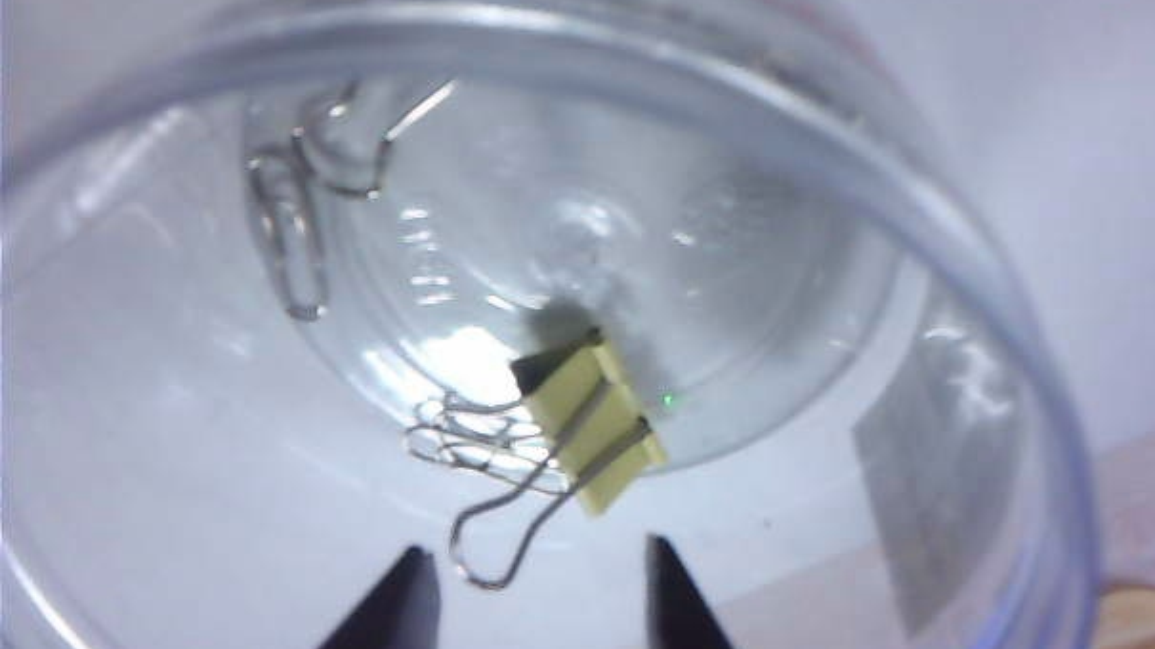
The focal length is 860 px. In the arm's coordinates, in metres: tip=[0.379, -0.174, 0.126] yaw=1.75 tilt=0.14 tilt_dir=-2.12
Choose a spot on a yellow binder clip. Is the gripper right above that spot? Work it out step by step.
Yellow binder clip: at (590, 420)
Spot straight below the gripper: (598, 351)
Offset right in the picture ≈ 0.000 m
Offset up in the picture ≈ -0.013 m
Picture right, in the arm's axes = (cos(yaw), sin(yaw)) = (cos(1.75), sin(1.75)) = (-0.178, 0.984)
Picture up, in the arm's axes = (-sin(yaw), cos(yaw)) = (-0.984, -0.178)
Move = offset right · picture right + offset up · picture up = 0.000 · (-0.178, 0.984) + (-0.013) · (-0.984, -0.178) = (0.013, 0.002) m
New position = tip + move = (0.379, -0.174) + (0.013, 0.002) = (0.392, -0.172) m
Distance to move = √(0.013² + 0.002²) = 0.013 m
Lined up (within 0.02 m)? 0.013 < 0.02, so yes
